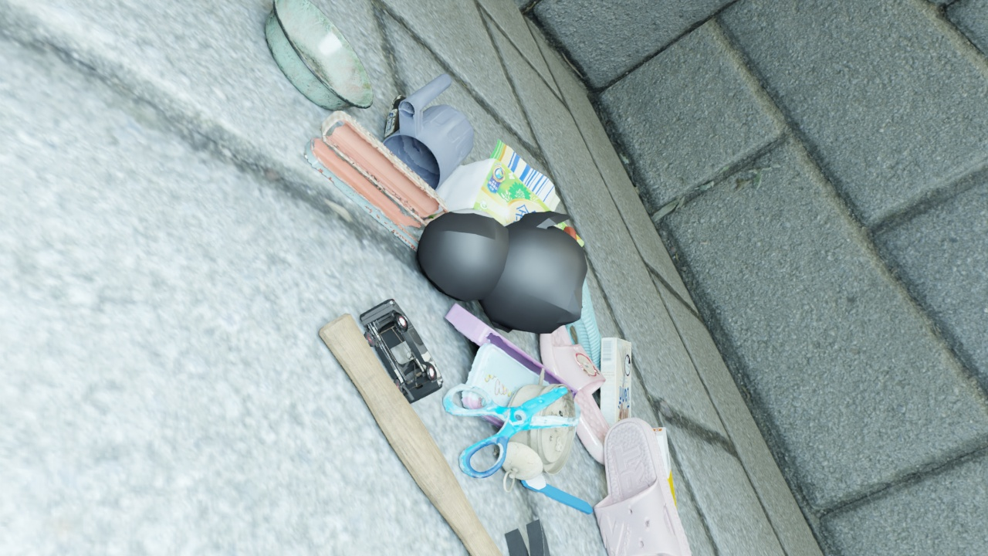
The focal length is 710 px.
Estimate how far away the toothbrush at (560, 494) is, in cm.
80.0
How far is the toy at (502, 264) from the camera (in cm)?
79.7
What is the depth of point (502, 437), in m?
0.674
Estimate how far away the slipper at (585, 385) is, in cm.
98.7
